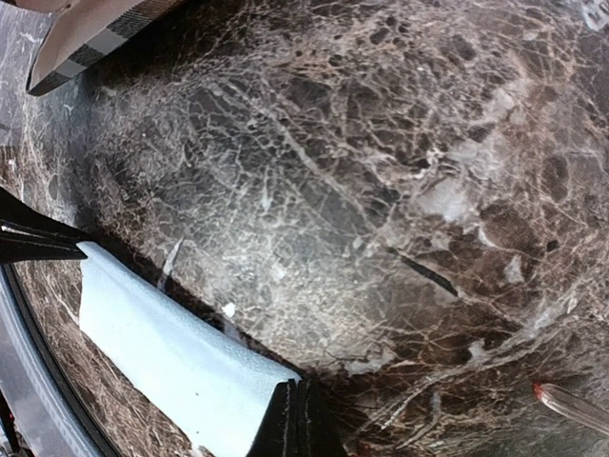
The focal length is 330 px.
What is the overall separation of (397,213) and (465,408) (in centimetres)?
5.9

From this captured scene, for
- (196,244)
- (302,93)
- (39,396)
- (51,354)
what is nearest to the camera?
(302,93)

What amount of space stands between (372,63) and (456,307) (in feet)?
0.219

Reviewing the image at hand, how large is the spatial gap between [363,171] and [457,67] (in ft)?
0.122

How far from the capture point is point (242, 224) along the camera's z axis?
0.330 ft

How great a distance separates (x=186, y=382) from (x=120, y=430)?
10.5cm

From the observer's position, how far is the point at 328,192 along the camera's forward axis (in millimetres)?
87

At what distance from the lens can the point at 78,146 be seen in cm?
14.7

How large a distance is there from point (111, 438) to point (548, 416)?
0.250 meters

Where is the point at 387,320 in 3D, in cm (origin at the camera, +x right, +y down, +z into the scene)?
(2.5, 2.4, 8.3)

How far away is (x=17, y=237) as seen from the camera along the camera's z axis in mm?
103

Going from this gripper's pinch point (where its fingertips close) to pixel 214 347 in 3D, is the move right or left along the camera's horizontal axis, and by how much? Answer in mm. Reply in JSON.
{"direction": "left", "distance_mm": 29}

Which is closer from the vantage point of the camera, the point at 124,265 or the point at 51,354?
the point at 124,265

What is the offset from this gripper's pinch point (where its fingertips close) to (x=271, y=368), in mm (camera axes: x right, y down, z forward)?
(-8, -7, 6)

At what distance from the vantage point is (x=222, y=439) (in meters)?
0.116

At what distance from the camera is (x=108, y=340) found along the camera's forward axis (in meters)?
0.148

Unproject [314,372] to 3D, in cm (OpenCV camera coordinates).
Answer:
(0.6, 4.4, 9.4)

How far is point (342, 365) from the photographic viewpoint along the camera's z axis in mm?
90

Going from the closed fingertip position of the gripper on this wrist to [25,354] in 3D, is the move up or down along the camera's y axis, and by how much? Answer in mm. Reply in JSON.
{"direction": "down", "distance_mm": 79}

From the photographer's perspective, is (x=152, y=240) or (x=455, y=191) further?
(x=152, y=240)

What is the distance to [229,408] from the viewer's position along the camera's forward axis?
0.111m

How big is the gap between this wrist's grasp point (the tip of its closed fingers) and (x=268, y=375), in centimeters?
1.2

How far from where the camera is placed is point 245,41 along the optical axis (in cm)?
9.4

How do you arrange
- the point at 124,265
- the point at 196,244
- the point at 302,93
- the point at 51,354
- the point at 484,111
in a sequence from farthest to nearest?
the point at 51,354 > the point at 124,265 > the point at 196,244 > the point at 302,93 > the point at 484,111

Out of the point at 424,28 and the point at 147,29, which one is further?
the point at 147,29

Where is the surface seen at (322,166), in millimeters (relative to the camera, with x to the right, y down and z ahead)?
(7, -17, 87)

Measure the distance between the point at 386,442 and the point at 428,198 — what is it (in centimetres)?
7.5
